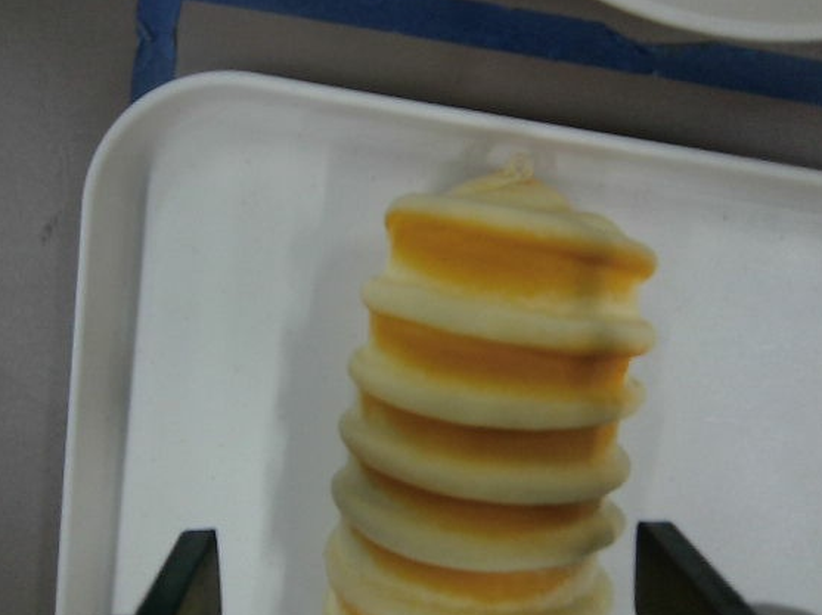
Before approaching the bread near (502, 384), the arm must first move 1 cm right and 4 cm up.
